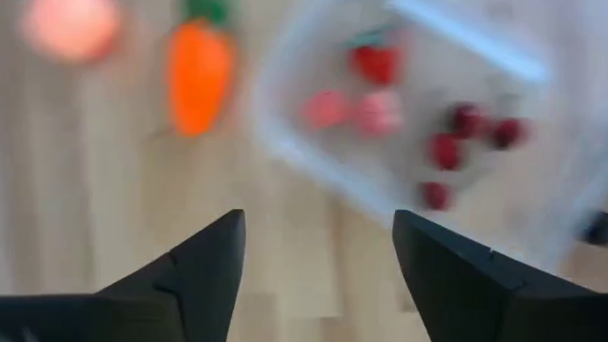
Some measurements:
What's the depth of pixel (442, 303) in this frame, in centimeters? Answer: ~8.0 cm.
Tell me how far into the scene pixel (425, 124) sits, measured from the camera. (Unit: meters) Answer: ~0.221 m.
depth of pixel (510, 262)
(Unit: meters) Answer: ~0.071 m.
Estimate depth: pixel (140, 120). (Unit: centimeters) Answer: ~26.0 cm.
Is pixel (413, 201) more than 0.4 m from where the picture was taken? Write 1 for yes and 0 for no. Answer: 0
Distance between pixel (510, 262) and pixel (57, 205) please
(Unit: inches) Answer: ~12.5 in.
